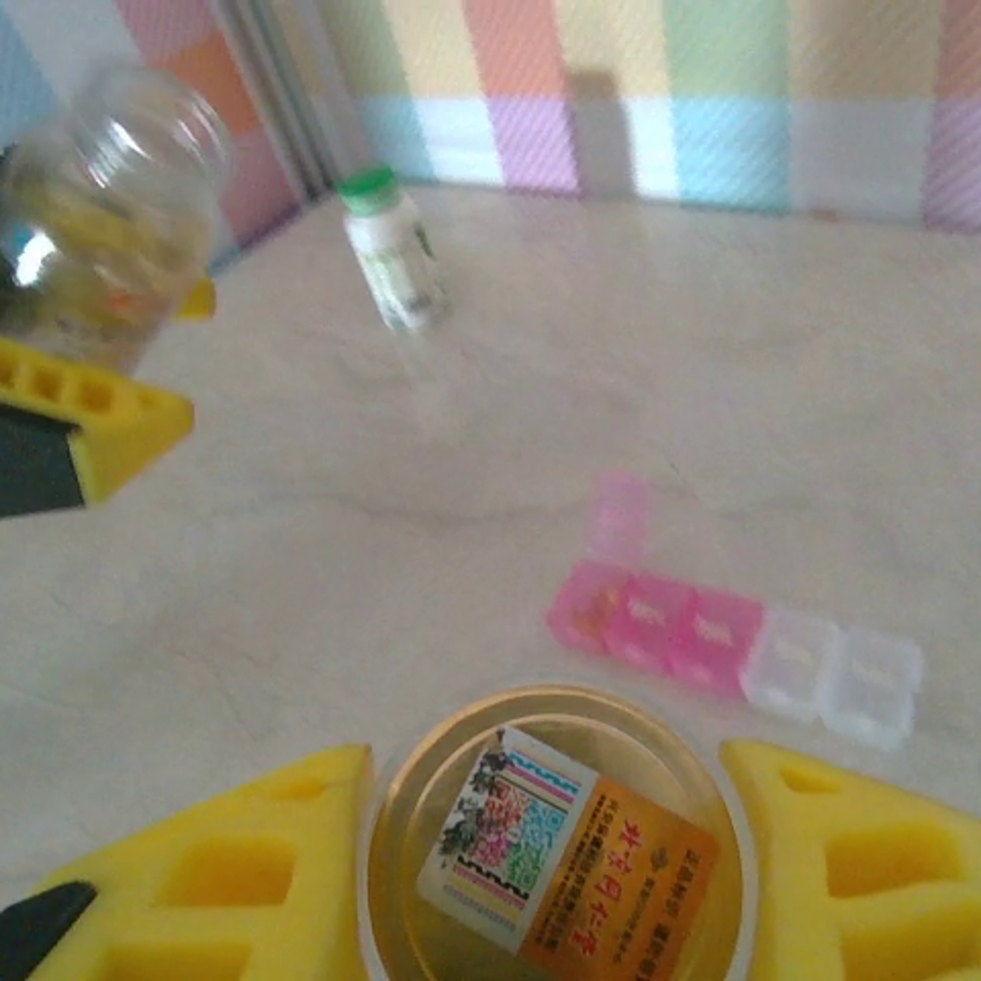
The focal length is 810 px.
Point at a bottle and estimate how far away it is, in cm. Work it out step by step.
Location: (383, 223)
Opposite edges: (364, 170), (420, 328)
Size in pixels = √((420 - 364)² + (328 - 170)²) = 168 px
True size ≈ 11.2 cm
Distance = focal length · true size / size in pixels = 810 · 11.2 / 168 = 54.0 cm
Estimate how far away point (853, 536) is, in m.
0.36
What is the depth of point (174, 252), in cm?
21.2
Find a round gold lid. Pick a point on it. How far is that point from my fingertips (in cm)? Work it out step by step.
Where the fingertips would meet: pixel (506, 796), depth ≈ 9.3 cm
Round gold lid: pixel (554, 838), depth ≈ 7.4 cm
Ahead = object depth - fingertip depth = 7.4 - 9.3 = -1.9 cm
Right of the fingertips ≈ 0.4 cm
Down from the fingertips ≈ -0.3 cm
Total distance = √(ahead² + right² + down²) = √((-1.9)² + 0.4² + (-0.3)²) = 2.0 cm
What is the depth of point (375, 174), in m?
0.53
